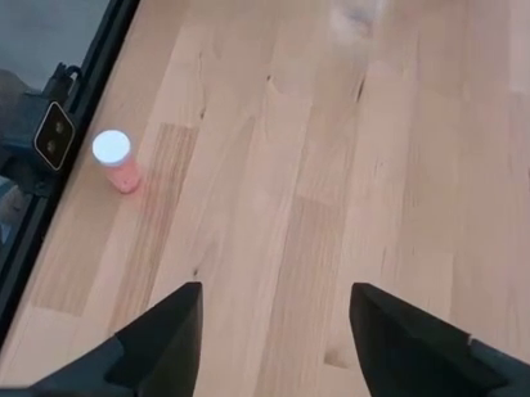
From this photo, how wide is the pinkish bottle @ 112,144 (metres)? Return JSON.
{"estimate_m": 0.023}

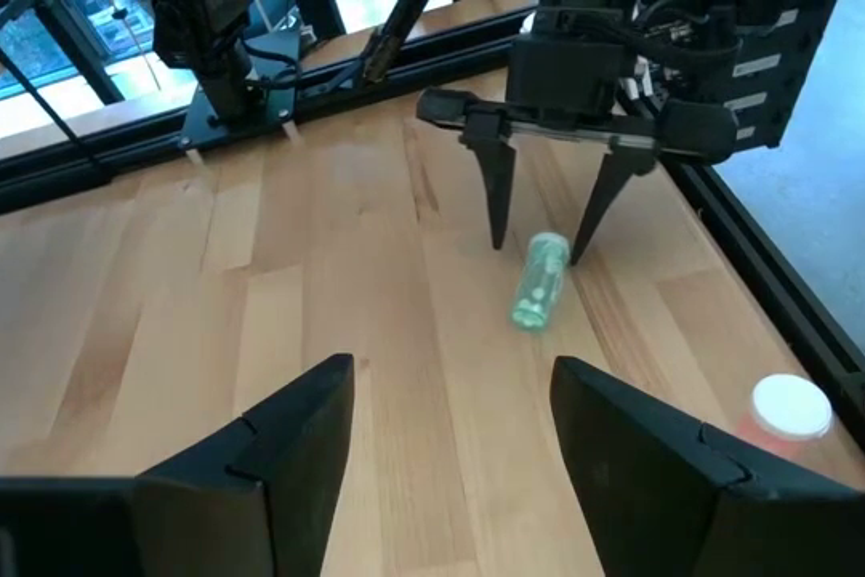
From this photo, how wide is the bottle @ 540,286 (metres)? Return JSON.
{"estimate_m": 0.025}

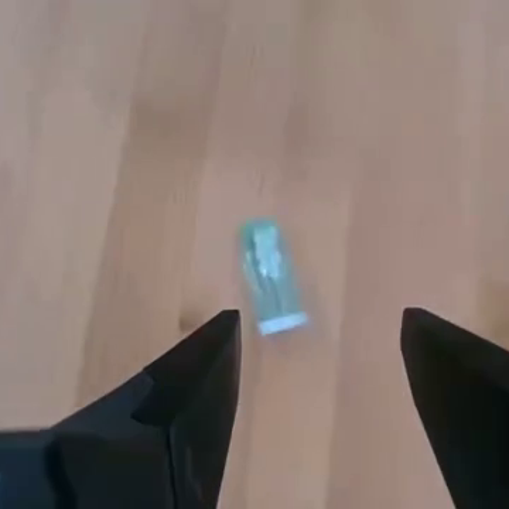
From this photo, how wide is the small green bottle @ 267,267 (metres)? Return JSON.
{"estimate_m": 0.028}

